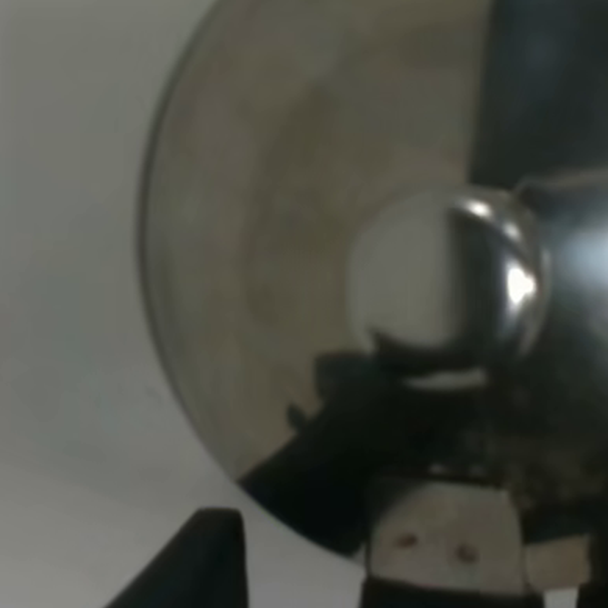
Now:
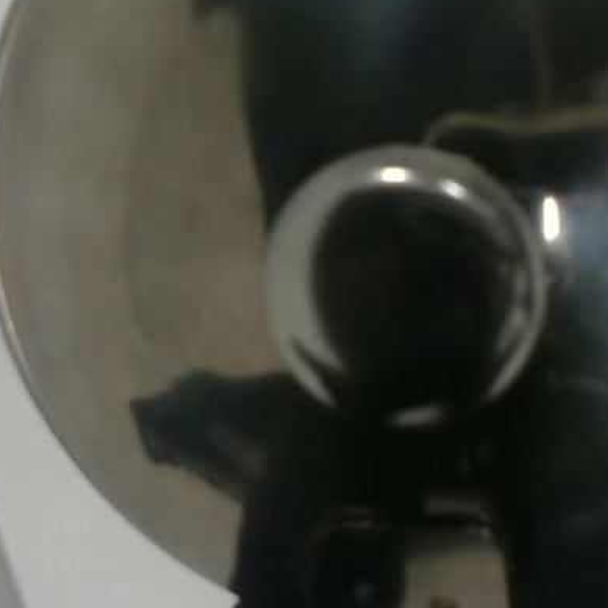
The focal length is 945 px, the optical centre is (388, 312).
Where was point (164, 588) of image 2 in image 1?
[0, 541]
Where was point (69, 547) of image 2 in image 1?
out of view
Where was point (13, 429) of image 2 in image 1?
out of view
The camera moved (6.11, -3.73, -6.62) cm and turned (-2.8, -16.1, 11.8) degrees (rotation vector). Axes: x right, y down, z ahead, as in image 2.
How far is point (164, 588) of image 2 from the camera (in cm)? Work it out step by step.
In image 1: (0, 541)
Lens distortion: small
With the camera's turn undone = (0, 541) rotated by (2.8, 16.1, -11.8) degrees = (331, 523)
Parallax in x = 331 - 164 = 167 px
Pixels from centre = 331 - 388 = -57 px
Depth = (focal length × move right - pixels from centre × move ahead) / parallax = (945 × 6.11 - (-57) × (-6.62)) / 167 = (5773.95 - 377.34) / 167 = 5396.61 / 167 = 32.3 cm
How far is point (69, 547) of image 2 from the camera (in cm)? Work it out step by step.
In image 1: out of view, so can't triangulate
Depth by eye ≈ 34.2 cm
